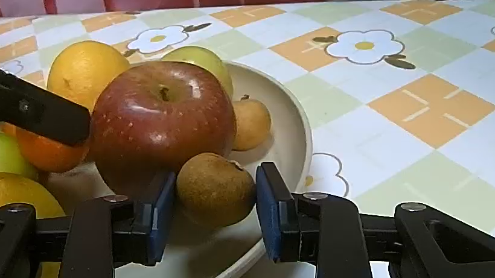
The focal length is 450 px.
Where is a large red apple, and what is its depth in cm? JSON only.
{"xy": [157, 114], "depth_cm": 17.4}
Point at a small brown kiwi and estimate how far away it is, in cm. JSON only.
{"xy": [214, 191], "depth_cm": 13.4}
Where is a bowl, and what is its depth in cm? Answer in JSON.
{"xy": [201, 262], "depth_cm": 16.9}
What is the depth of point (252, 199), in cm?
13.7
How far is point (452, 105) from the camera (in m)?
0.228
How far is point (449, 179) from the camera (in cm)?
18.2
